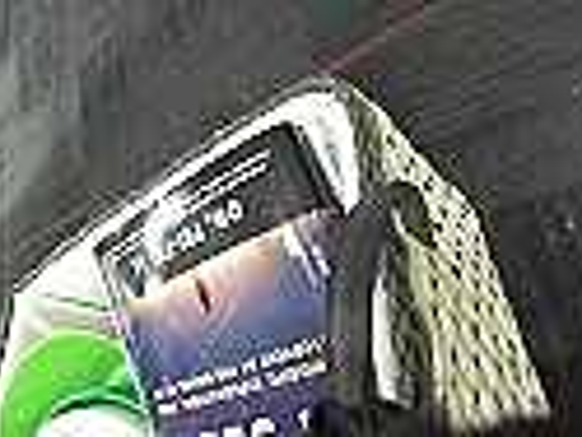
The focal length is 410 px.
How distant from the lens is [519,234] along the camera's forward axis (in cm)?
40.7

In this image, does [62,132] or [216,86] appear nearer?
[216,86]

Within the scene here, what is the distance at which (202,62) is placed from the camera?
719 millimetres

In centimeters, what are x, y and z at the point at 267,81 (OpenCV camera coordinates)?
(-3.6, -21.0, 62.3)

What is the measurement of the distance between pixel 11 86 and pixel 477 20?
1348 mm

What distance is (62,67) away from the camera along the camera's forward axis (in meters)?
1.042

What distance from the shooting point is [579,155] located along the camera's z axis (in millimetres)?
384

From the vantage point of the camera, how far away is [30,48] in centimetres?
118.1

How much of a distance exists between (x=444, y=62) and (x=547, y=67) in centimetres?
10.3

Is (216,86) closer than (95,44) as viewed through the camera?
Yes

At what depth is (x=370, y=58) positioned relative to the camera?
523 mm

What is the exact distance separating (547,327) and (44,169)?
1136 millimetres

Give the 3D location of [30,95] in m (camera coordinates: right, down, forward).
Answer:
(-0.750, -0.355, 1.150)

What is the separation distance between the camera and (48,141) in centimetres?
105.3

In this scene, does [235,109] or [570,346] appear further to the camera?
[235,109]

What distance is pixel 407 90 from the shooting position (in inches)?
19.27

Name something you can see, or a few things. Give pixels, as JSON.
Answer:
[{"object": "dark blue booklet", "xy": [230, 299]}]

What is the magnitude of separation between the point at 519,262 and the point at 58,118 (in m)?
1.077
